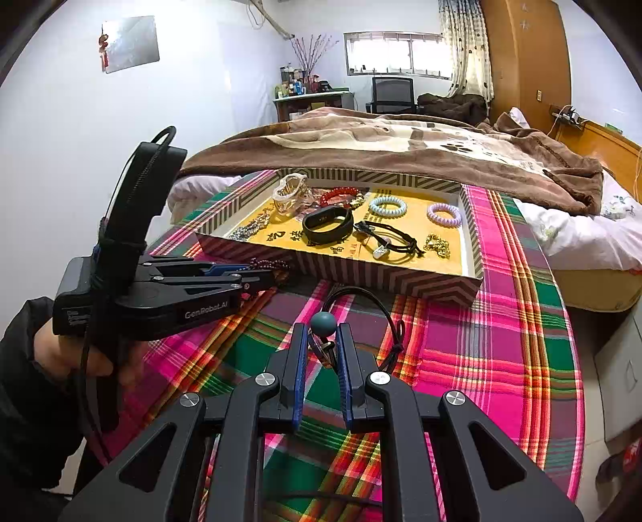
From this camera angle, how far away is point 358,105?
2206 mm

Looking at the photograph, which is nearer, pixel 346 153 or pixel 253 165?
pixel 253 165

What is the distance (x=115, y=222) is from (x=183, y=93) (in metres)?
1.763

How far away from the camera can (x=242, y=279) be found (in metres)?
0.186

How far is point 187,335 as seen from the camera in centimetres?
20.5

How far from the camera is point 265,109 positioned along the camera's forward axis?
6.560 ft

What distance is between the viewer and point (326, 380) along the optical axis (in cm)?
16.5

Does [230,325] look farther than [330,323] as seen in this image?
Yes

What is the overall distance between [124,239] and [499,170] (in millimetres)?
942

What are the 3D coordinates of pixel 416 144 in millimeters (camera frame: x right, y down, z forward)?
(376, -484, 818)

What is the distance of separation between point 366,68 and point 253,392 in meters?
2.947

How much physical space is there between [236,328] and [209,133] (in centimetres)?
181.3

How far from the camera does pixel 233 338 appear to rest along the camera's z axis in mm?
201

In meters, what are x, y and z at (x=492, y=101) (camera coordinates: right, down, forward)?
(1.683, -1.631, 1.523)

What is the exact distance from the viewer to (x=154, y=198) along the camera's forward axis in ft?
0.325

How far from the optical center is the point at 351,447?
0.410 feet

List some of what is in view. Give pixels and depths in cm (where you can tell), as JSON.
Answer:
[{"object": "teal bead", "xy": [323, 322], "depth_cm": 11.8}, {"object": "black cord", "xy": [361, 304]}]

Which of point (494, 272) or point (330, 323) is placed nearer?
point (330, 323)
